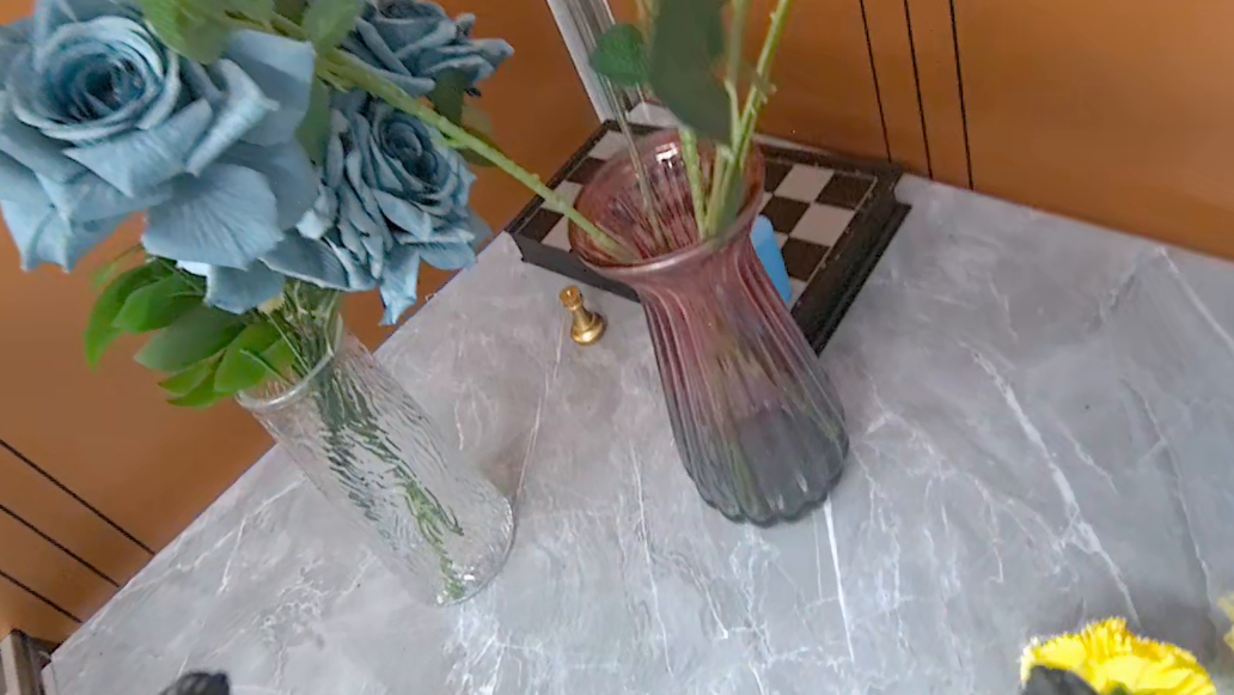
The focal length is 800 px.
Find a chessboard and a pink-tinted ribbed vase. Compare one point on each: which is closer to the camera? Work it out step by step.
Chessboard: pixel (830, 200), depth ≈ 61.2 cm
Pink-tinted ribbed vase: pixel (741, 379), depth ≈ 42.0 cm
Comparison: 42.0 < 61.2
Closer to the camera: pink-tinted ribbed vase
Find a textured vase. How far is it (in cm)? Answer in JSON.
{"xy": [367, 444], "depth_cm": 45.4}
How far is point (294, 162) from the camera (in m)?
0.284
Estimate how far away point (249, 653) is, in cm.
56.7
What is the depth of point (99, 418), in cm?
67.7
